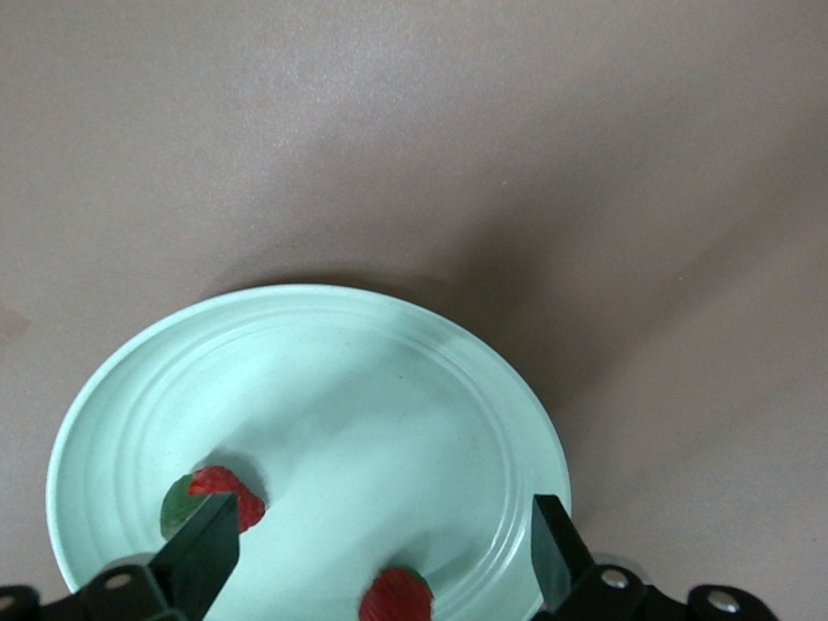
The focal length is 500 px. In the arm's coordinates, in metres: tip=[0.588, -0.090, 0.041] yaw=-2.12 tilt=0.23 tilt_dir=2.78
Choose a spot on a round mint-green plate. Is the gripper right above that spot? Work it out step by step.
Round mint-green plate: at (395, 443)
Where the gripper would land: (387, 436)
Gap right in the image ≈ 0.002 m
Gap up in the image ≈ -0.003 m
Image right, in the arm's axes = (cos(yaw), sin(yaw)) = (cos(-2.12), sin(-2.12)) = (-0.522, -0.853)
Image up, in the arm's axes = (-sin(yaw), cos(yaw)) = (0.853, -0.522)
Move = gap right × image right + gap up × image up = 0.002 × (-0.522, -0.853) + (-0.003) × (0.853, -0.522) = (-0.004, 0.000) m
Target = tip + move = (0.588, -0.090) + (-0.004, 0.000) = (0.584, -0.090) m
Length of the move = √((-0.004)² + 0.000²) = 0.004 m
Lined up (within 0.02 m)? 0.004 < 0.02, so yes
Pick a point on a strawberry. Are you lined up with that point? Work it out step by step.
Strawberry: at (397, 595)
Where the gripper would land: (387, 436)
Gap right in the image ≈ 0.001 m
Gap up in the image ≈ -0.070 m
Image right, in the arm's axes = (cos(yaw), sin(yaw)) = (cos(-2.12), sin(-2.12)) = (-0.522, -0.853)
Image up, in the arm's axes = (-sin(yaw), cos(yaw)) = (0.853, -0.522)
Move = gap right × image right + gap up × image up = 0.001 × (-0.522, -0.853) + (-0.070) × (0.853, -0.522) = (-0.060, 0.036) m
Target = tip + move = (0.588, -0.090) + (-0.060, 0.036) = (0.528, -0.054) m
Length of the move = √((-0.060)² + 0.036²) = 0.070 m
Lined up (within 0.02 m)? 0.070 ≥ 0.02, so no
